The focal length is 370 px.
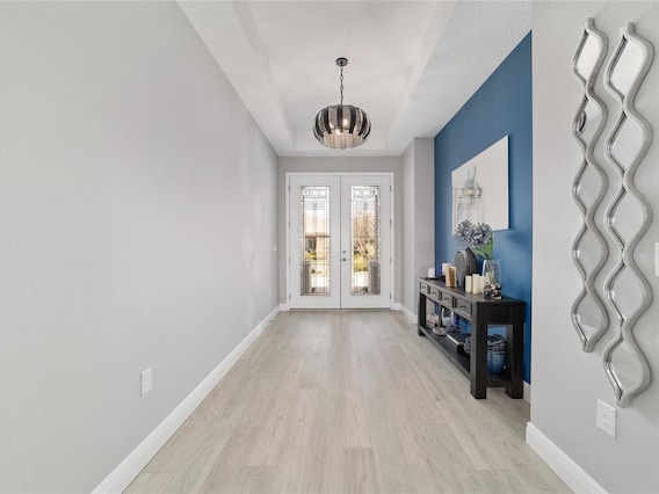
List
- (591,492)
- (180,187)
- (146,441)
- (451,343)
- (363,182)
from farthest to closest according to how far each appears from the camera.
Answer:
1. (363,182)
2. (451,343)
3. (180,187)
4. (146,441)
5. (591,492)

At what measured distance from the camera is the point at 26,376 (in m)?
1.19

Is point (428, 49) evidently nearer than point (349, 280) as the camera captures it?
Yes

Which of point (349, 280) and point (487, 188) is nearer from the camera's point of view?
point (487, 188)

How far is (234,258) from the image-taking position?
3.54 metres

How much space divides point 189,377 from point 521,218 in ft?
8.53

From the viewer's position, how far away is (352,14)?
2.75m

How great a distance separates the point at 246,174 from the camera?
13.0ft

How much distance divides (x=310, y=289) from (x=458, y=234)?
3268 millimetres

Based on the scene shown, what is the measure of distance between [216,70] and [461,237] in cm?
246

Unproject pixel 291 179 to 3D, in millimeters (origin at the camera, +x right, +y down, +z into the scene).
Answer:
(-610, -1107, 6020)

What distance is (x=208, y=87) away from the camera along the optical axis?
278cm

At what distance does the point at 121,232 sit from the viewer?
1.69 meters

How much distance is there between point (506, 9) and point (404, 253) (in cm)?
389

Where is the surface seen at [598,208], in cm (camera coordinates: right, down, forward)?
(110, -16, 147)

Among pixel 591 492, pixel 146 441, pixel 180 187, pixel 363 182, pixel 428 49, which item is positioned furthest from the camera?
pixel 363 182

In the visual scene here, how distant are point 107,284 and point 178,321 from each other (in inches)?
30.1

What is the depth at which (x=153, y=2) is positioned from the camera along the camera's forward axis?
200 cm

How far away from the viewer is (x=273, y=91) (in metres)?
3.65

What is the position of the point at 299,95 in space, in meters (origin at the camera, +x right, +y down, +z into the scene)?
(-0.34, -1.75, 4.26)

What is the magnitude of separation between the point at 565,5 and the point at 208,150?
7.67 feet

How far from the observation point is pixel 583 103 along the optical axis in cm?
153
